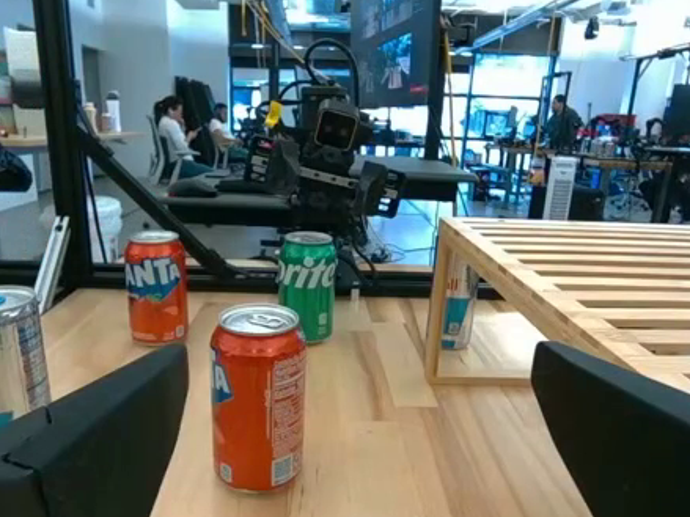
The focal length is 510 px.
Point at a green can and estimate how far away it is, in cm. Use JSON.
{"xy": [307, 275], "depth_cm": 56.3}
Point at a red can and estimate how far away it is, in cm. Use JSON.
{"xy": [256, 340], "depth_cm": 32.2}
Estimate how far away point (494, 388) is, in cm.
51.3
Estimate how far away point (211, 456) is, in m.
0.396
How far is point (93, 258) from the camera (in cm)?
77.9
